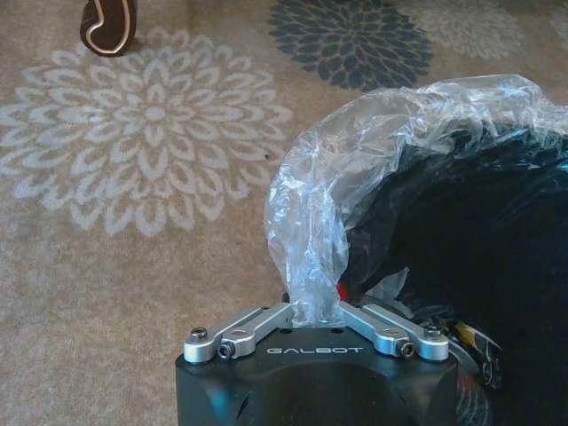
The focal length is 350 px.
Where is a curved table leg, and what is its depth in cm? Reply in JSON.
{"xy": [107, 25], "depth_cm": 57.6}
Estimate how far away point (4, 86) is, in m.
0.551
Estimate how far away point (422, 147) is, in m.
0.177
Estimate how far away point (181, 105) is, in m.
0.595
